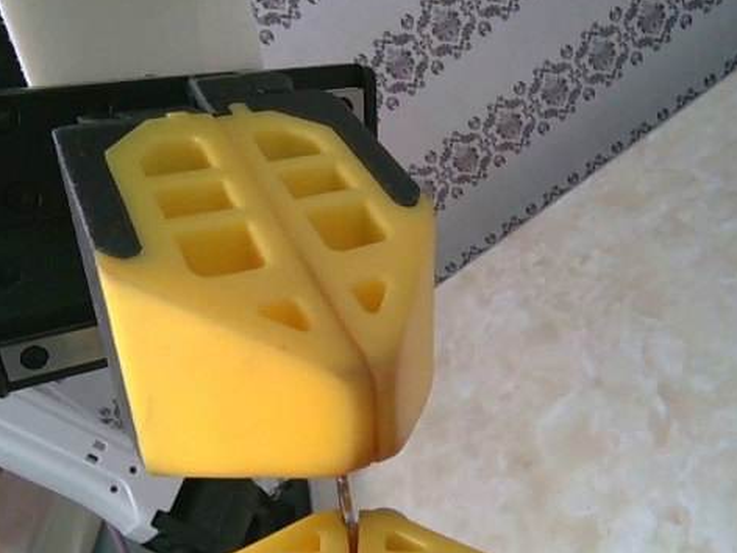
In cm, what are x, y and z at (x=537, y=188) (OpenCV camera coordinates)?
(20.1, -10.4, 74.5)

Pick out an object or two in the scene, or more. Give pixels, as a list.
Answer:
- key [345, 494]

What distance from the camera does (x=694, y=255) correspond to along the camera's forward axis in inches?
19.98

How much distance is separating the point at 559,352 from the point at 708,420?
5.44 inches

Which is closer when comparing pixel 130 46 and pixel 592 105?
pixel 130 46

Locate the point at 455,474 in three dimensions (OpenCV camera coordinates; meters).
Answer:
(0.071, 0.162, 0.498)

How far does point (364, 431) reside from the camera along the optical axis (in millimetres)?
72

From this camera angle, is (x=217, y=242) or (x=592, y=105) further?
(x=592, y=105)

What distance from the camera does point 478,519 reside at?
455 millimetres

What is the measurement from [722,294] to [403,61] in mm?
379

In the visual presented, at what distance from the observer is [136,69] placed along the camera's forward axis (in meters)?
0.124

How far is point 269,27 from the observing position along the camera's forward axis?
0.616 metres

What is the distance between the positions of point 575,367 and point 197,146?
455 millimetres

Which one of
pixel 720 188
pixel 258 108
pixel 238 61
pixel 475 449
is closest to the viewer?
pixel 258 108

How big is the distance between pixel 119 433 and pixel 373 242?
16.16 inches

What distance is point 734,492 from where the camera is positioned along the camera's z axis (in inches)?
14.24

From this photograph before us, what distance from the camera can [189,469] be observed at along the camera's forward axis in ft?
0.273

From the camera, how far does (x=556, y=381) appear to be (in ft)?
1.645
